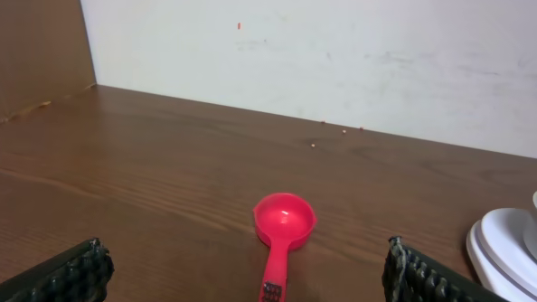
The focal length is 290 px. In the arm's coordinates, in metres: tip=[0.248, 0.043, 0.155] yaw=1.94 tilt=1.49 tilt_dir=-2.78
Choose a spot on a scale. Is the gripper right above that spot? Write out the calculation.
Scale: at (502, 238)
Where the gripper would land: below the image
Offset right in the image ≈ 0.266 m
Offset up in the image ≈ 0.148 m
Image right, in the arm's axes = (cos(yaw), sin(yaw)) = (cos(1.94), sin(1.94)) = (-0.361, 0.933)
Image up, in the arm's axes = (-sin(yaw), cos(yaw)) = (-0.933, -0.361)
Move = offset right · image right + offset up · image up = 0.266 · (-0.361, 0.933) + 0.148 · (-0.933, -0.361) = (-0.234, 0.195) m
Goal = tip + move = (0.248, 0.043) + (-0.234, 0.195) = (0.014, 0.238) m
Distance to move = √((-0.234)² + 0.195²) = 0.305 m
Lined up (within 0.02 m)? 0.305 ≥ 0.02, so no
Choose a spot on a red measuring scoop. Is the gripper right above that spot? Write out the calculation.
Red measuring scoop: at (285, 216)
Where the gripper would land: below the image
Offset right in the image ≈ 0.049 m
Offset up in the image ≈ 0.182 m
Image right, in the arm's axes = (cos(yaw), sin(yaw)) = (cos(1.94), sin(1.94)) = (-0.361, 0.933)
Image up, in the arm's axes = (-sin(yaw), cos(yaw)) = (-0.933, -0.361)
Move = offset right · image right + offset up · image up = 0.049 · (-0.361, 0.933) + 0.182 · (-0.933, -0.361) = (-0.187, -0.020) m
Goal = tip + move = (0.248, 0.043) + (-0.187, -0.020) = (0.061, 0.023) m
Distance to move = √((-0.187)² + (-0.020)²) = 0.188 m
Lined up (within 0.02 m)? 0.188 ≥ 0.02, so no
